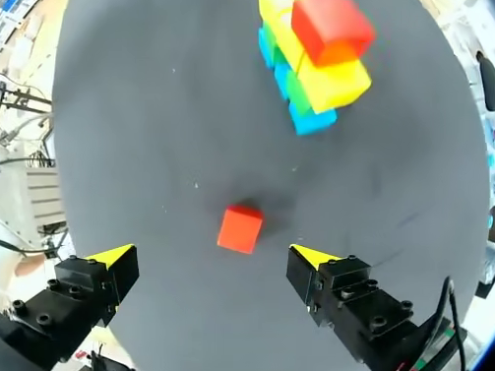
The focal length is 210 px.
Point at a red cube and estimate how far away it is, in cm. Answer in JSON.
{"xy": [240, 226], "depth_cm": 15.7}
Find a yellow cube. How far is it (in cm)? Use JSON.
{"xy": [333, 86], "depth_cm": 8.8}
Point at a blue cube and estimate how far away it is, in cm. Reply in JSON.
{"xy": [310, 123], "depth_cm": 14.8}
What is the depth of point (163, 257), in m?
0.205
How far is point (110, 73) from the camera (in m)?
0.221
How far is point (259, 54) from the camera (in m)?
0.183
